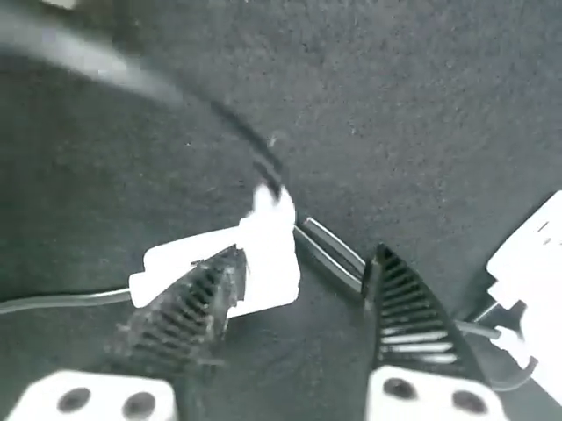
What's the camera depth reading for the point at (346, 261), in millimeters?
163

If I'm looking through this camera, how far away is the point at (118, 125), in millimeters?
130

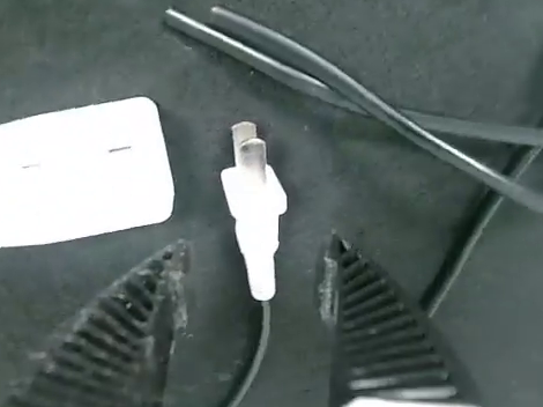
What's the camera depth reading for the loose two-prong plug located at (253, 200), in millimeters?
142

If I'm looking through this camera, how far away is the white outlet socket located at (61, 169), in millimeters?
123

